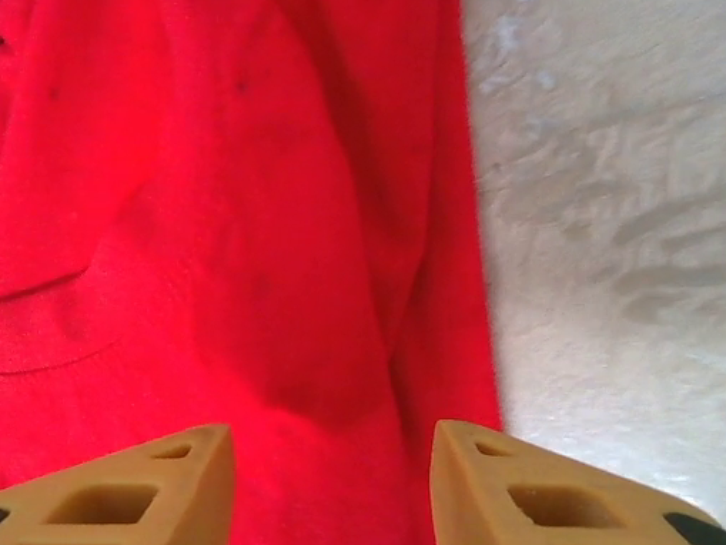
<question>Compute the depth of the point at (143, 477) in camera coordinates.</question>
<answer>7.2 cm</answer>
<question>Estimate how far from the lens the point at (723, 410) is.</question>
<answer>11.0 cm</answer>
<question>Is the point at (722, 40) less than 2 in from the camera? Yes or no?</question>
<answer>no</answer>
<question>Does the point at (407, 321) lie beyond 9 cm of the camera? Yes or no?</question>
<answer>yes</answer>
